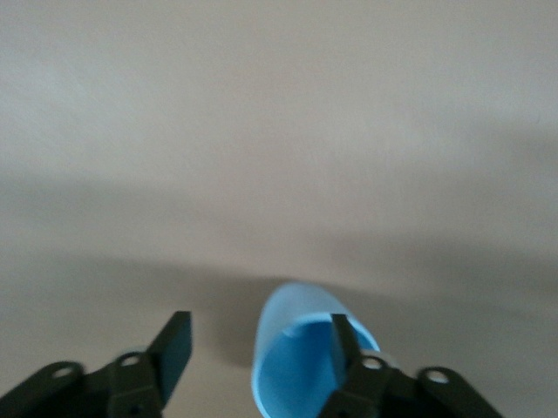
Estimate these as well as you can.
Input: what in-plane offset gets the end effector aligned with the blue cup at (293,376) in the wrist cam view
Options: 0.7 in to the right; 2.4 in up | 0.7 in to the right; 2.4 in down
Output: 0.7 in to the right; 2.4 in down
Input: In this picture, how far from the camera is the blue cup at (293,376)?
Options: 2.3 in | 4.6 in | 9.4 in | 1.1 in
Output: 9.4 in
